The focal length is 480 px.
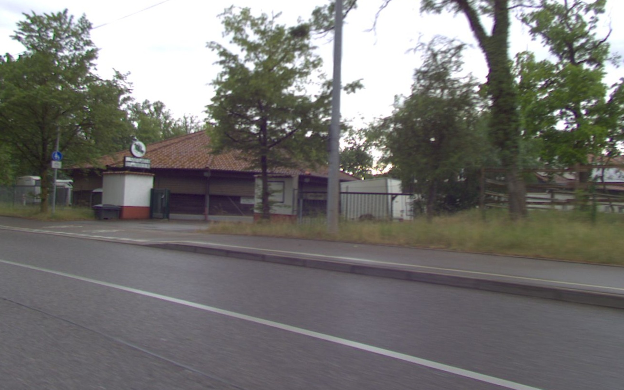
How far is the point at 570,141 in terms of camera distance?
96.0ft

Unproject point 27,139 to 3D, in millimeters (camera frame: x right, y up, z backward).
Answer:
(-12111, 2298, -19719)

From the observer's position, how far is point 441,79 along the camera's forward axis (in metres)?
15.6

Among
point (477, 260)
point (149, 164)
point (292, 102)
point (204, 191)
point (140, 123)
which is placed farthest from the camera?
point (140, 123)

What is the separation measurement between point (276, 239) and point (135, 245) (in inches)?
135

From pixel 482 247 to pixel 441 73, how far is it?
7563 mm

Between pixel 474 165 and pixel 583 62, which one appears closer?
pixel 474 165

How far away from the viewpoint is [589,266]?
7935 millimetres

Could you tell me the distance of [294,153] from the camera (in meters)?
16.4

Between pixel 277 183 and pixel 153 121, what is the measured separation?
63.5 meters

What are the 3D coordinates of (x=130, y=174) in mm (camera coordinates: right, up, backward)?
(-8775, 952, -22729)

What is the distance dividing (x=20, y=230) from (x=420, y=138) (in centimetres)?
1307

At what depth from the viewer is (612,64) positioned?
111 feet

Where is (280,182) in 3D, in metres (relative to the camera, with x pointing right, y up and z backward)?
(-1.19, 0.46, -17.73)

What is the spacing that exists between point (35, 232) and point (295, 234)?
8.32 meters

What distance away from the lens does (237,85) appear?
49.2 ft

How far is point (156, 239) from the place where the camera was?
40.4 ft

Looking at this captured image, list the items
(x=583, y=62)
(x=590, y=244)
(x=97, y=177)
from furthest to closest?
(x=583, y=62), (x=97, y=177), (x=590, y=244)

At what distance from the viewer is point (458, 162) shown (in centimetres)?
1390

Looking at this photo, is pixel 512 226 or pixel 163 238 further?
pixel 163 238

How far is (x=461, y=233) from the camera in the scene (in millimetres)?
10913

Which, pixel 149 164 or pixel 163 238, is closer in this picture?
pixel 163 238

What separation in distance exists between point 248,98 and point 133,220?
11079 millimetres
